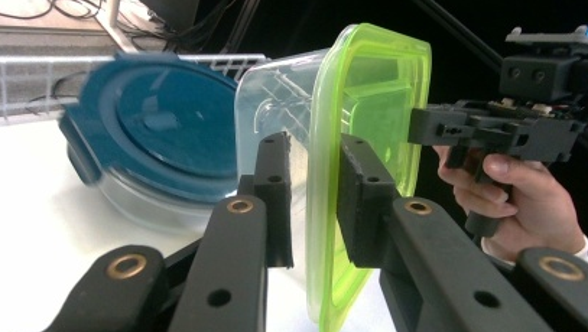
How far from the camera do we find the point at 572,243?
0.27 meters

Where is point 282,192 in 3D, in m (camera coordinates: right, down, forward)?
(-0.003, 0.007, 0.082)

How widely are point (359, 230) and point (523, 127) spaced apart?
0.18 meters

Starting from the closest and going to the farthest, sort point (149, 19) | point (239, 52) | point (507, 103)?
point (507, 103)
point (239, 52)
point (149, 19)

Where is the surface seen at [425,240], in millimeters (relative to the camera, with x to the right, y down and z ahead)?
(27, 15, 65)

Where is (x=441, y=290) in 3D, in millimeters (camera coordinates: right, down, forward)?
(25, 21, 53)

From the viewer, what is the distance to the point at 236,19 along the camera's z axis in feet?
4.91

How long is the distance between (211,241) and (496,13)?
1.28 meters

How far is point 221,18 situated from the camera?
1546mm

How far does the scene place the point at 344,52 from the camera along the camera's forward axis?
101 millimetres

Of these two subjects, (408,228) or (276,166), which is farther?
(276,166)

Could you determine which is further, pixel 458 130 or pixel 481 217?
pixel 481 217

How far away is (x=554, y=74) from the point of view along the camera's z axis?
224 millimetres

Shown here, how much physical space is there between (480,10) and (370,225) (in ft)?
4.11

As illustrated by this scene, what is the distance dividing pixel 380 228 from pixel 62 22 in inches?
80.98

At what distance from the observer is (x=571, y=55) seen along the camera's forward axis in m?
0.23

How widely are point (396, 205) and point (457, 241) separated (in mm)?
17

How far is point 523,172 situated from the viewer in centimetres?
22.5

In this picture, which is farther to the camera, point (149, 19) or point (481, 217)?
point (149, 19)

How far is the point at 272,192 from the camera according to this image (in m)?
0.08

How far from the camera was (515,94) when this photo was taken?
0.25 m

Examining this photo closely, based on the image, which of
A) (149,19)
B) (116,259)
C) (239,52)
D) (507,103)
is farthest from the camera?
(149,19)

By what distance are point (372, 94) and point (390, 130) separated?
1.26 inches
